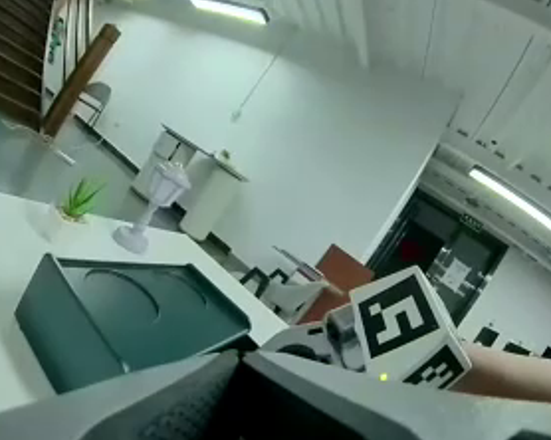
(1) How distant is point (328,40) from the box at (115,314)? Report lengths in m. Digits only.
Solution: 3.51
(2) Could you estimate how far point (72,62) is from the camera? Report lengths in m. Digits only.
Solution: 2.57
(3) Who's farther from the camera here, point (339,345) or point (82,149)?
Solution: point (82,149)
